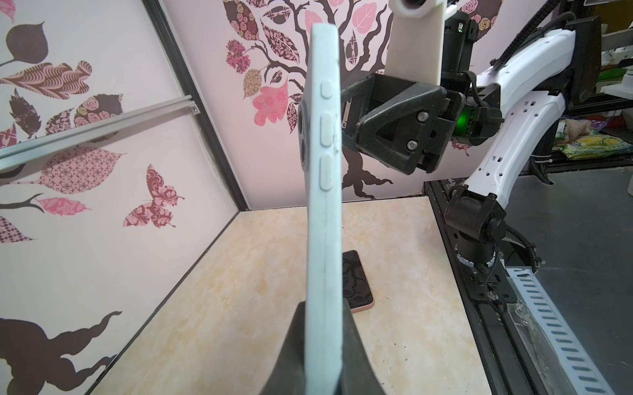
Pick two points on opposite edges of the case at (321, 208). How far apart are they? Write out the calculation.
Actual size ≈ 1.0 cm
Opposite edges: (307, 209), (341, 208)
Size in the image = √((341 − 307)² + (209 − 208)²) = 34 px
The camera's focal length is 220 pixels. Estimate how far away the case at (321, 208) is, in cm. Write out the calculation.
Distance = focal length × actual size / size in the image = 220 × 1.0 / 34 = 6.5 cm
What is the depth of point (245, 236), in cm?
75.2
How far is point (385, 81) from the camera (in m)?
0.189
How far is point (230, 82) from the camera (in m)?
0.735
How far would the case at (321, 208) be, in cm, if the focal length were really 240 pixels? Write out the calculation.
Distance = focal length × actual size / size in the image = 240 × 1.0 / 34 = 7.1 cm
